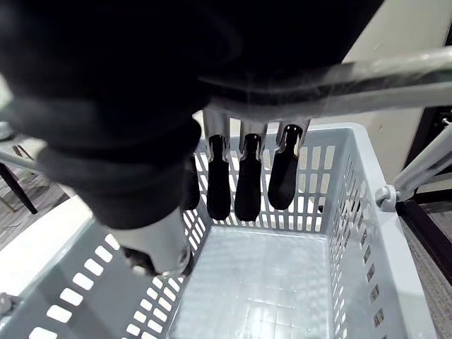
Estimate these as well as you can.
The physical length of the handle at pixel <247, 206> comes to roughly 2 inches.
Of the pale grey perforated plastic basket and the handle at pixel <247, 206>, the camera is closer to the handle.
